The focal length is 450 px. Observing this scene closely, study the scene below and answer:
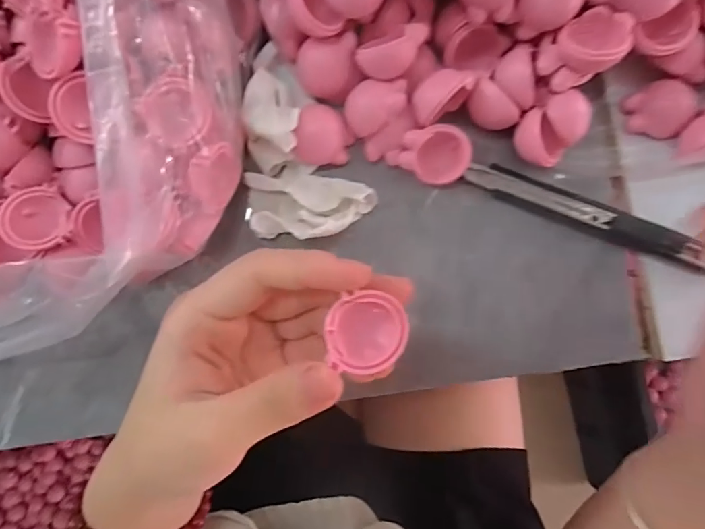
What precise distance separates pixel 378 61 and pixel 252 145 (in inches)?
2.92

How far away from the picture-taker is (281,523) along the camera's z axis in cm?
33.4

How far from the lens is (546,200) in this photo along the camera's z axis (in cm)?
23.2

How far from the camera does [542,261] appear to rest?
23.3 centimetres

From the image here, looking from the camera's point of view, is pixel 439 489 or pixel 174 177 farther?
pixel 439 489

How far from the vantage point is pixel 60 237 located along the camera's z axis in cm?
19.4

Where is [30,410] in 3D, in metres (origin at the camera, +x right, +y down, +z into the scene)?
(-0.161, 0.073, 0.220)

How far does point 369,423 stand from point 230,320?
0.947 ft

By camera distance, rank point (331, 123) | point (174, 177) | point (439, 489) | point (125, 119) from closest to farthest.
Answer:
point (125, 119) < point (174, 177) < point (331, 123) < point (439, 489)

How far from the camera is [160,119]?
196 millimetres

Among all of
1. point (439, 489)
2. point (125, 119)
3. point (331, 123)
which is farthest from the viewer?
point (439, 489)

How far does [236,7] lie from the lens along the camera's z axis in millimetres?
212

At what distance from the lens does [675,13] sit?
0.210 meters

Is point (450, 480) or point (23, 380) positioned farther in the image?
point (450, 480)

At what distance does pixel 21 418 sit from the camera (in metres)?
0.218

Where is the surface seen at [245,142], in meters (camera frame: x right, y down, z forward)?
(-0.054, -0.062, 0.221)

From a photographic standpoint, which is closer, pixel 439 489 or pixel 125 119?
pixel 125 119

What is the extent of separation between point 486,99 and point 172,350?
0.178 meters

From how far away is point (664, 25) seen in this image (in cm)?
21.4

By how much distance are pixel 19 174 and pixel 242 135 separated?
10.4 centimetres

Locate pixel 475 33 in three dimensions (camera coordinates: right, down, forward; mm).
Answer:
(61, -114, 219)

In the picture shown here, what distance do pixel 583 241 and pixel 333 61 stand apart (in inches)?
6.06

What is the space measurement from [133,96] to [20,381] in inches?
6.05
